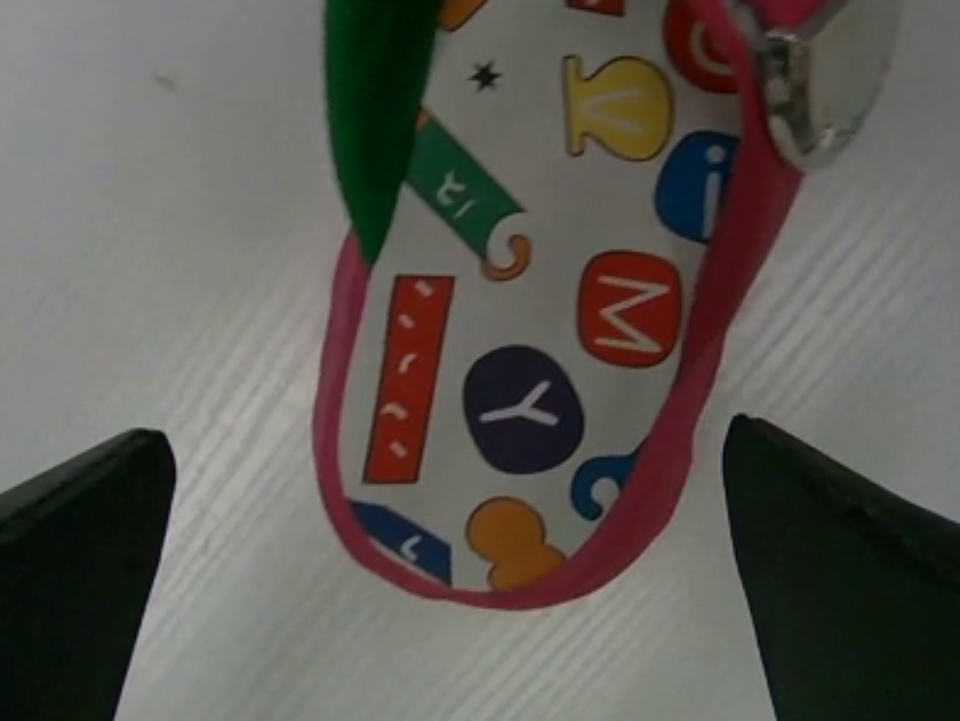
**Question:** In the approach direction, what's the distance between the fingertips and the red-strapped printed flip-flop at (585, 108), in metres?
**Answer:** Around 0.07 m to go.

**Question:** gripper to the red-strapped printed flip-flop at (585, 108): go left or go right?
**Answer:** That's right.

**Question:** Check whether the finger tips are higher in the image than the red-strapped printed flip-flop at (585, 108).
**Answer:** No.

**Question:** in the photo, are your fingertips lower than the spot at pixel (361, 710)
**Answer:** No.

